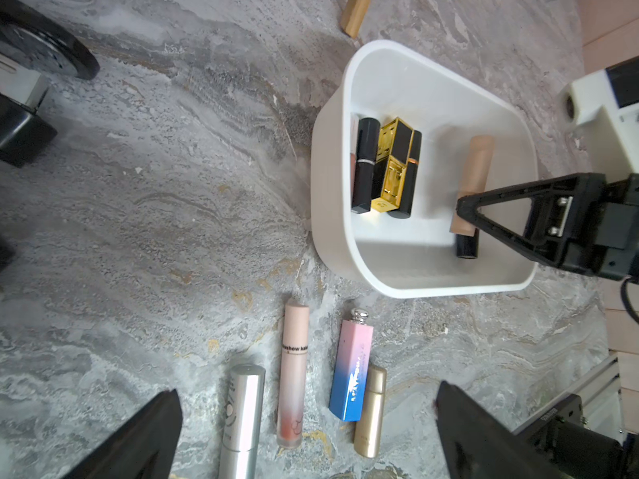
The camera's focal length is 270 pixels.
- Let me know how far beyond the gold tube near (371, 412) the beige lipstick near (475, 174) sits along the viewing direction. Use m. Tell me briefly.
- Roughly 0.04 m.
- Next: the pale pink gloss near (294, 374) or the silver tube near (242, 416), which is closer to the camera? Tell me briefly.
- Should be the silver tube.
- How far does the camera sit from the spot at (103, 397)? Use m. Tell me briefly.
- That's 0.14 m.
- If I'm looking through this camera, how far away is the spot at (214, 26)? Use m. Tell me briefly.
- The spot at (214, 26) sits about 0.19 m away.
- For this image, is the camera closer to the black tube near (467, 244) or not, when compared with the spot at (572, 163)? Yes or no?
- Yes
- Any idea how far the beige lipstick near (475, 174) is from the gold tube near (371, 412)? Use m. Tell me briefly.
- About 0.22 m apart.
